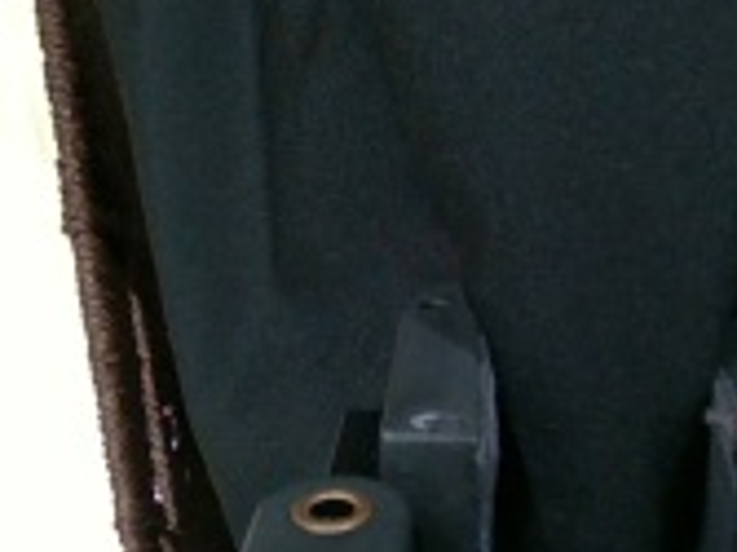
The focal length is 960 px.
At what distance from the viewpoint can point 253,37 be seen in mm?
164

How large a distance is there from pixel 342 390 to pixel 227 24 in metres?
0.070

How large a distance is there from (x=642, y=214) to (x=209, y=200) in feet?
0.301

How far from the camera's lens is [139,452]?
25.4cm

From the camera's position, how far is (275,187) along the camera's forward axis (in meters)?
0.148

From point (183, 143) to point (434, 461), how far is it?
104 mm

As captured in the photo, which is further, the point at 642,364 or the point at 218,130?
the point at 218,130

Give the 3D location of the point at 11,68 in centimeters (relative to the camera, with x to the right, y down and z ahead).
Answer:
(-15.1, -8.9, 42.8)

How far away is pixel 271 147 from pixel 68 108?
0.502 ft

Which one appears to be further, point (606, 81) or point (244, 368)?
point (244, 368)

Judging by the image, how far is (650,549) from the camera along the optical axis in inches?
3.27

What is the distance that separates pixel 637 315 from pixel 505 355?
0.042 ft

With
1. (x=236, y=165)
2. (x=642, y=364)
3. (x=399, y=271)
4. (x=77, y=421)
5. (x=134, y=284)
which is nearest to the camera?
(x=642, y=364)

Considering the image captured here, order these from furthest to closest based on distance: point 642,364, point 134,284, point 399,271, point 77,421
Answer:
point 77,421 > point 134,284 > point 399,271 > point 642,364

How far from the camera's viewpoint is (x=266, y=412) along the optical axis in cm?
14.2

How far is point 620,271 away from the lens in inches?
3.28

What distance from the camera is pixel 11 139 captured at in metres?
0.416

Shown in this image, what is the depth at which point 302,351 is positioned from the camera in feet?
0.455

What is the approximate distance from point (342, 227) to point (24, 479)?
0.273 m

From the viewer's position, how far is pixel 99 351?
25.9 centimetres

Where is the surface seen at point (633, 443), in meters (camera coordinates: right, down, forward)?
(0.024, 0.015, 0.083)

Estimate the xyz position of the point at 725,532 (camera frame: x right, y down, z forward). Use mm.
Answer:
(30, 21, 76)

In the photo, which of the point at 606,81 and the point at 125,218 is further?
the point at 125,218
